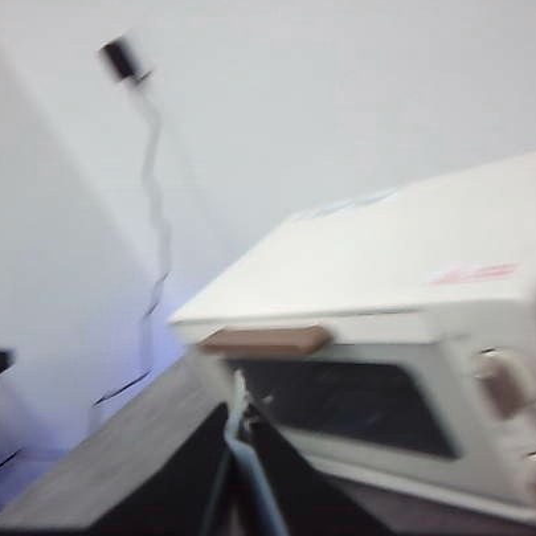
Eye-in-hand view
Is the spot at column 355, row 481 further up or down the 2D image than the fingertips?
Down
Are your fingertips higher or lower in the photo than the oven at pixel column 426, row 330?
Lower
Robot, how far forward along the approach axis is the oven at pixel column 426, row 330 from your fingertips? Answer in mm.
About 199mm
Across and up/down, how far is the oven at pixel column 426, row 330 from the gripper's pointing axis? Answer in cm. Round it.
Right: 11cm, then down: 7cm
